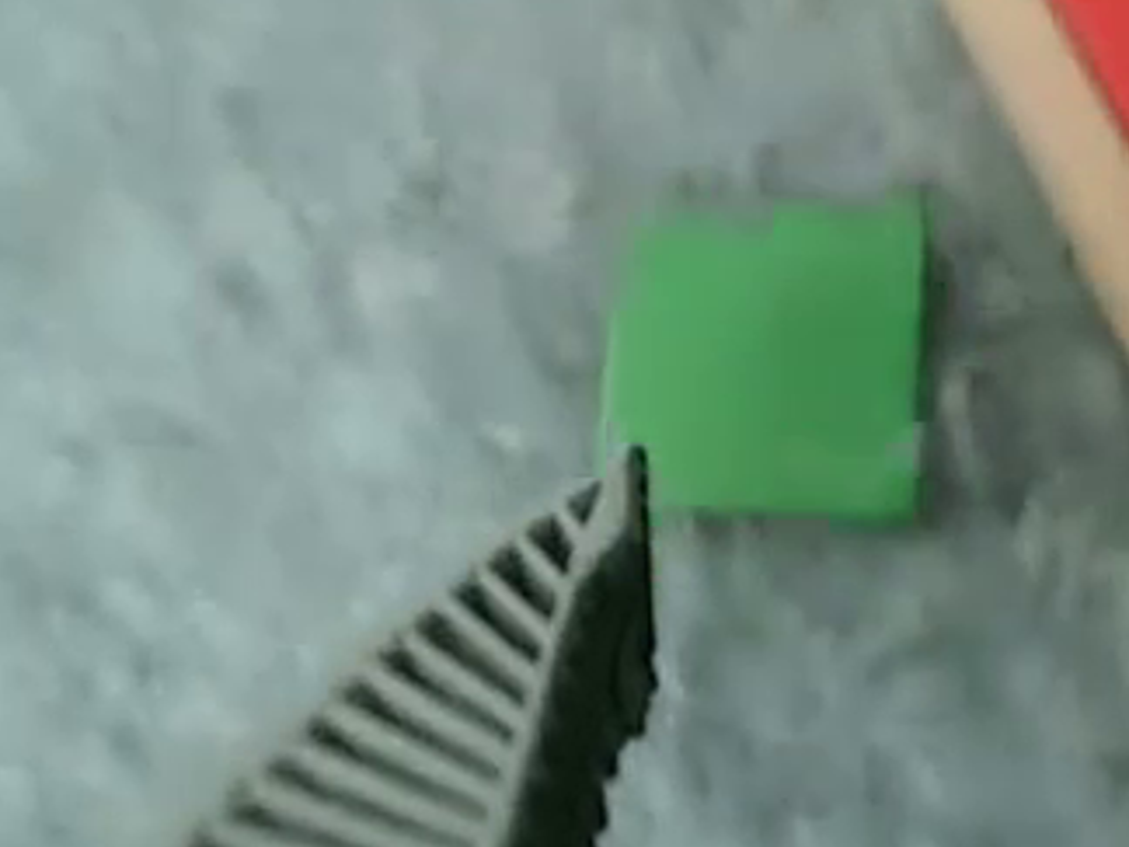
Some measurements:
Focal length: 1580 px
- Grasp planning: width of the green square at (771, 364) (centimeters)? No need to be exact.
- 3 centimeters
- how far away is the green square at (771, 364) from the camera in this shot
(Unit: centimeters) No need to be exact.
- 16 centimeters
